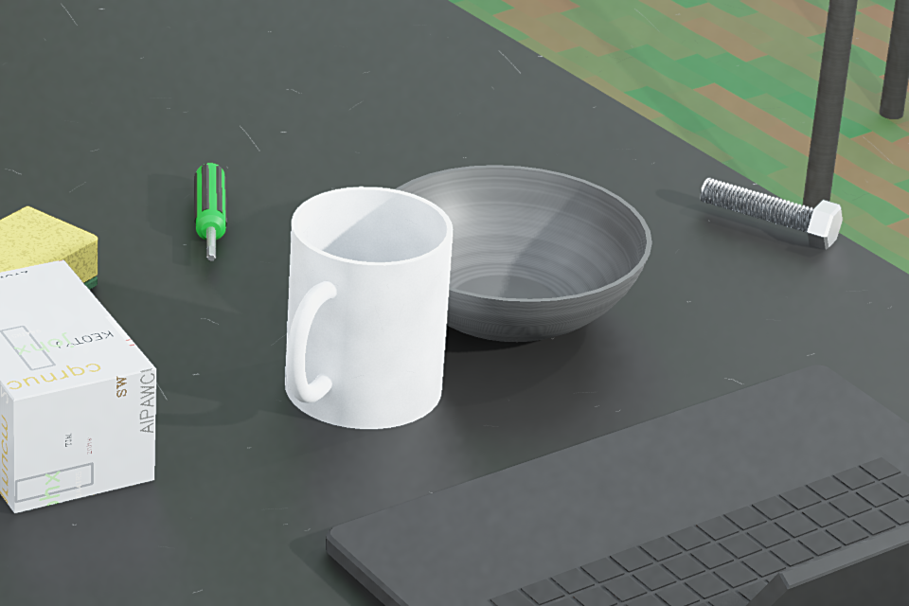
(1) Estimate the real-world distance between the bolt at <777, 211> and the screwdriver at <210, 205>. Use meters.
Solution: 0.35
(2) Estimate the real-world distance between the point at <29, 79> and the bowl at <533, 249>. Use meters.
Solution: 0.39
(3) Estimate the real-world distance between the box at <68, 393> and the point at <569, 490>. Use meters.
Solution: 0.27
(4) Estimate the real-world distance between the point at <679, 514> and the point at <844, 543>. Use meters.
Solution: 0.09
(5) Estimate the real-world distance between the point at <484, 529> and the point at <104, 525>. Use meters.
Solution: 0.20
(6) How far away does the bolt at <777, 211> sit from the point where this was shot, in meters?
Solution: 1.98
(7) which is nearer, the box at <68, 393> or the screwdriver at <210, 205>
Solution: box
(8) Find the depth of the point at <484, 529>. Use meters.
Solution: 1.67
